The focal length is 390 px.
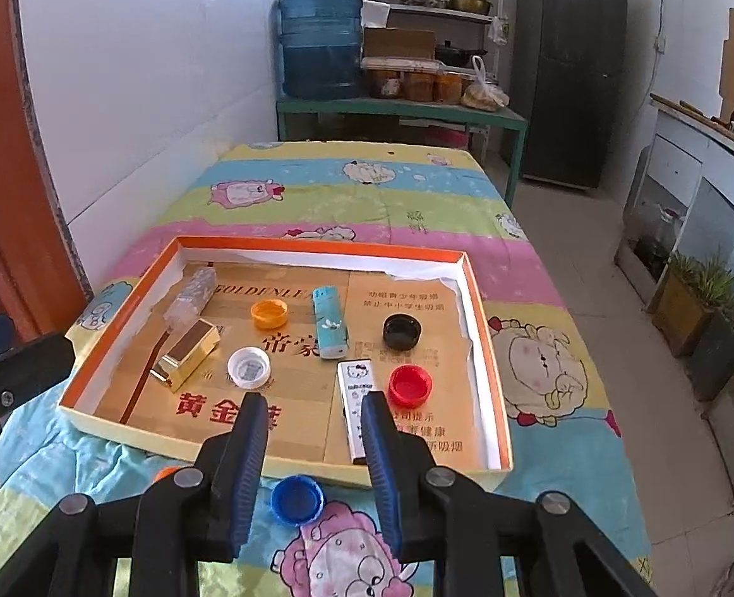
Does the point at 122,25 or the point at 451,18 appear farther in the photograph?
the point at 451,18

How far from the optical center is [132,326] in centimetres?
29.2

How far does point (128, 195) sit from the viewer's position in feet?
1.368

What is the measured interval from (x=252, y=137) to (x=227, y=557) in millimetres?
992

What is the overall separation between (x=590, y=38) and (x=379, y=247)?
219.7 cm

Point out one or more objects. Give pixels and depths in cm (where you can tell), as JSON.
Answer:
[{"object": "white lighter", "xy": [357, 386]}, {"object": "teal lighter", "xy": [329, 320], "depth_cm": 30.7}, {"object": "orange-rimmed box lid", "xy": [479, 328], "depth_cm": 30.3}, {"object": "gold box", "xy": [186, 355], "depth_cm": 26.1}, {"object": "blue cap", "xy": [297, 499], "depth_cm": 20.3}]

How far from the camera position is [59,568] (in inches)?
1.53

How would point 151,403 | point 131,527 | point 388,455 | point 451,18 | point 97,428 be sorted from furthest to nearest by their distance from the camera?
point 451,18, point 151,403, point 97,428, point 388,455, point 131,527

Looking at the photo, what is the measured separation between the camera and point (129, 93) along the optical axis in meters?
0.377

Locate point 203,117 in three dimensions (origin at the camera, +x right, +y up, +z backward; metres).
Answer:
(-0.289, 0.333, -0.605)

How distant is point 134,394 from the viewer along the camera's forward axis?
0.250 metres

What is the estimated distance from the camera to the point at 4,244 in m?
0.228

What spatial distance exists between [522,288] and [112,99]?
1.705 feet

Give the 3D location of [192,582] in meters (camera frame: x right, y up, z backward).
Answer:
(-0.029, -0.051, -0.050)

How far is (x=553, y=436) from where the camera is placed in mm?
253

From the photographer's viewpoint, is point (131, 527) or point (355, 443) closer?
point (131, 527)

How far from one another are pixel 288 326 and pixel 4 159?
305mm

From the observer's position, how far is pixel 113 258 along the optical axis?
39.9 centimetres
